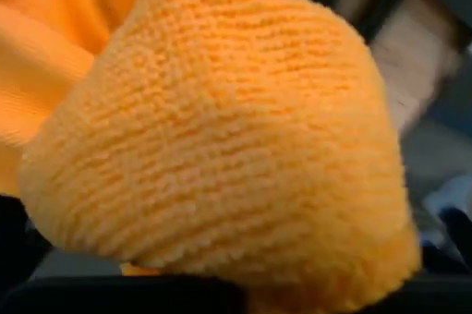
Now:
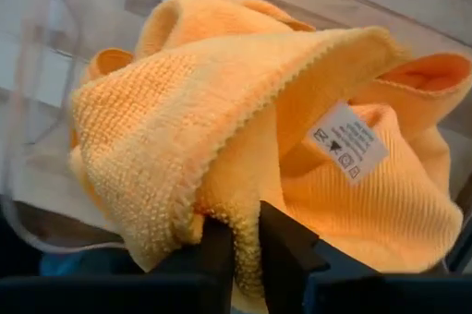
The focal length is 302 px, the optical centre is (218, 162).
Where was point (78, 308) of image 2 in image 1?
on the gripper
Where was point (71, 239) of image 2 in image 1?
out of view
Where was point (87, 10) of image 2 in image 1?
out of view
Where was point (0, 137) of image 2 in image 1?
out of view
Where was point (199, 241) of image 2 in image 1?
on the gripper
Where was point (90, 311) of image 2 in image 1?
on the gripper
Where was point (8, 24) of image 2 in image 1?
out of view
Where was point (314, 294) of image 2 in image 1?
on the gripper
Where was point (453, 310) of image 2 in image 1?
on the gripper
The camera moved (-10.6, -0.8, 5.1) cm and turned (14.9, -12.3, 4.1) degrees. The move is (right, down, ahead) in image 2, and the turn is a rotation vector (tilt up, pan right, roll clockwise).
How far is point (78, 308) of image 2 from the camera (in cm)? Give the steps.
Same point in image 1: it moves with the camera, so can't triangulate
Depth ≈ 3.5 cm
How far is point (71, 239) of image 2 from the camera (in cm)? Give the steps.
Same point in image 1: out of view, so can't triangulate
Depth ≈ 27.8 cm
